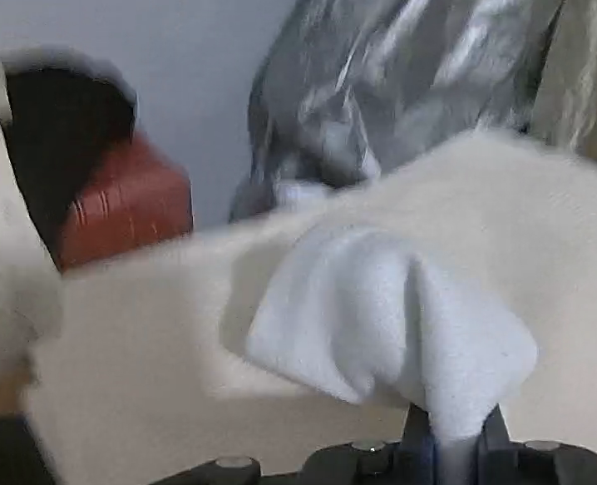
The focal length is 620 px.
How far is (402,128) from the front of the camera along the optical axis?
80.6cm

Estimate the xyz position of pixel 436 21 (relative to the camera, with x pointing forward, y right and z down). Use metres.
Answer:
(0.799, 0.176, -0.306)

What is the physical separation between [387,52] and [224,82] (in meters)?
0.214

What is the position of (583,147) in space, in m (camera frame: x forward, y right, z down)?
(0.912, 0.448, -0.161)

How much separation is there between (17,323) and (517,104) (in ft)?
2.544

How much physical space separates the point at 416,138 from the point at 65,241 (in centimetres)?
51.8

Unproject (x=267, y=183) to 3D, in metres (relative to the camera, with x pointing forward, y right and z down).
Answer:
(0.837, -0.043, -0.079)

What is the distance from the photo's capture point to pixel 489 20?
32.43 inches

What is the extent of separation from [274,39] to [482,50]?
0.971 feet

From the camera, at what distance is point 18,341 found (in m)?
0.421

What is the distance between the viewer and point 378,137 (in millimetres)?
777

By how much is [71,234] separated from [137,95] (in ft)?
1.087

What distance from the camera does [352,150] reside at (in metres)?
0.753

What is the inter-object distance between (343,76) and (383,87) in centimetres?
6.0

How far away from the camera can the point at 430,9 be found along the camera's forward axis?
787mm

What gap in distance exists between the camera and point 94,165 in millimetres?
491

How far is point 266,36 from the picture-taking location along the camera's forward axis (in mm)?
796

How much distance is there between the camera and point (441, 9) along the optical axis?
0.793 metres
